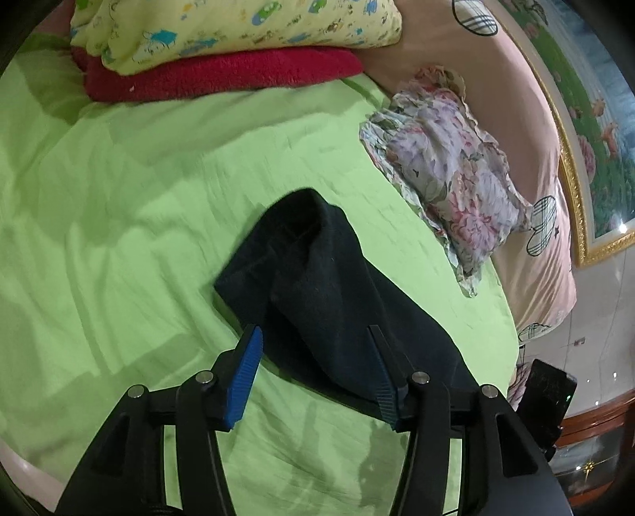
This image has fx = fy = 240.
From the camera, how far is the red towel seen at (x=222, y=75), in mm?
The depth is 181mm.
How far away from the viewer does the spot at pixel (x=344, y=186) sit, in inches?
Approximately 11.8in.
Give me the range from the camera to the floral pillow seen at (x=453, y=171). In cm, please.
Depth: 38.6cm.
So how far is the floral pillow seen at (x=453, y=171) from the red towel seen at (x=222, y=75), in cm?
The distance is about 41.3cm.
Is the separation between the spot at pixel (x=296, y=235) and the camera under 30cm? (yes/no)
yes
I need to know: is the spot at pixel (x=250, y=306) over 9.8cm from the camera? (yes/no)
yes
